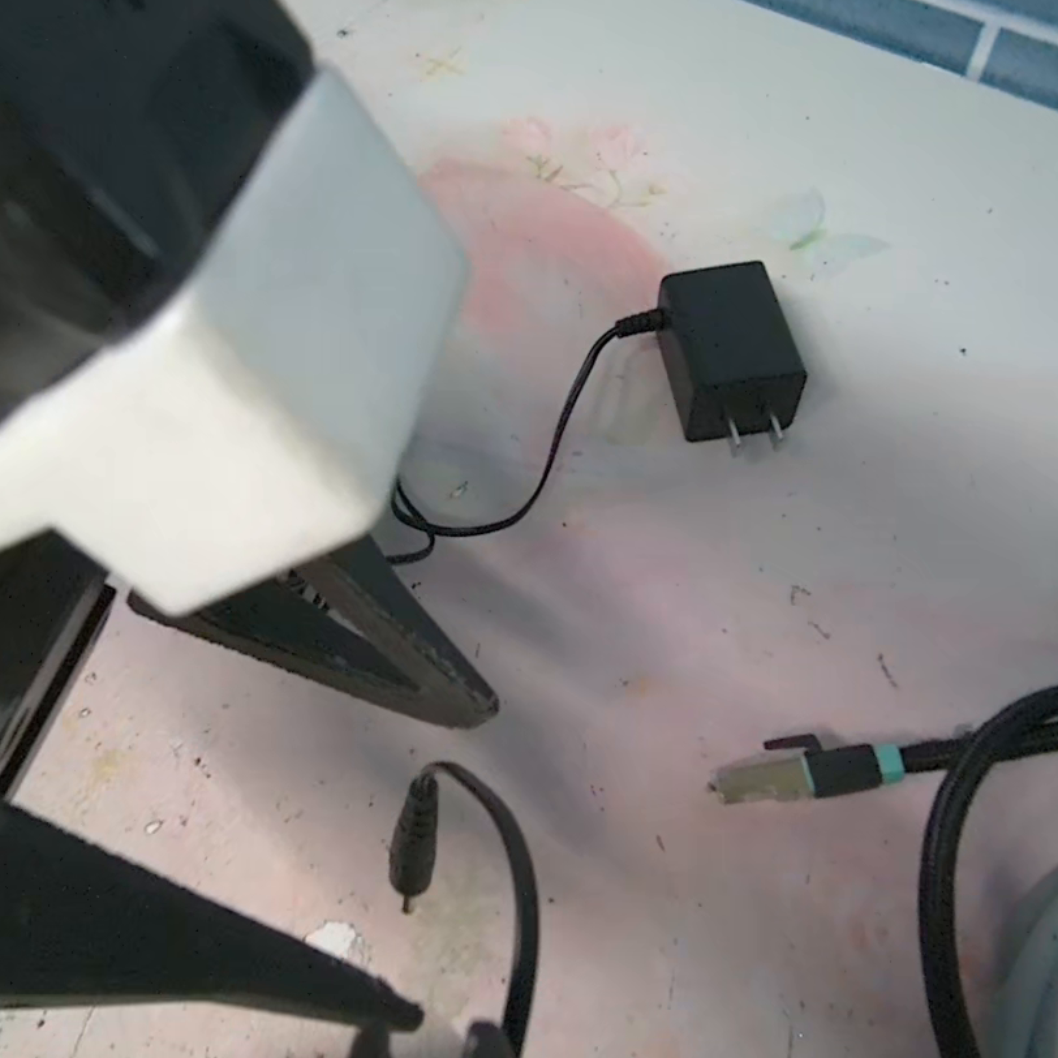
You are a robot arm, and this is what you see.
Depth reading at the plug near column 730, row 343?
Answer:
11 in.
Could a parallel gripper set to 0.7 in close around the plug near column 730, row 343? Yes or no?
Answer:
No.
